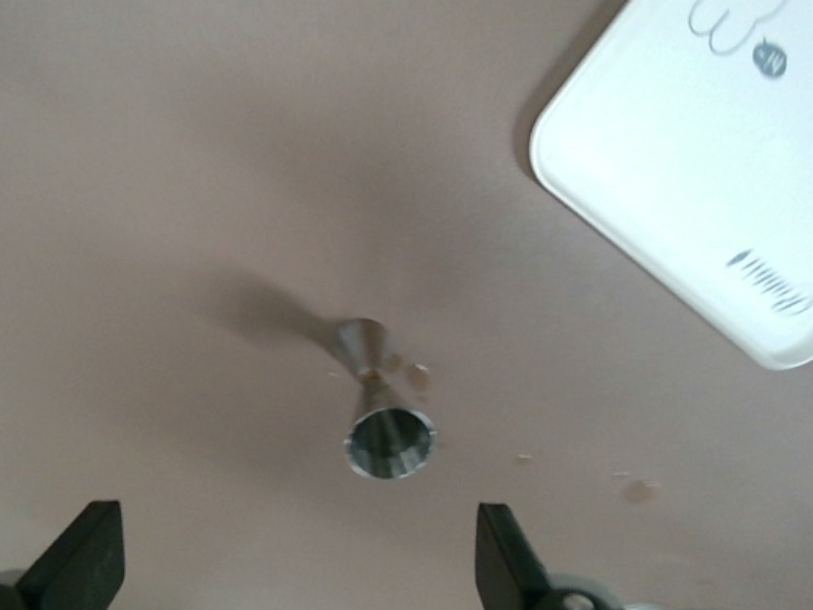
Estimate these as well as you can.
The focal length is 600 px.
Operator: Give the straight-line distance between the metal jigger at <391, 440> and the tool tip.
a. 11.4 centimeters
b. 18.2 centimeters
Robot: b
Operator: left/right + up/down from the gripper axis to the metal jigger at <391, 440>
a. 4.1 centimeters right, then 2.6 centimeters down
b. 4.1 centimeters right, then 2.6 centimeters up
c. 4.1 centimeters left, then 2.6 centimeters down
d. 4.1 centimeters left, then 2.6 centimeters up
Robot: a
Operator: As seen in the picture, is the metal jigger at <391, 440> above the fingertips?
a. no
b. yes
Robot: b
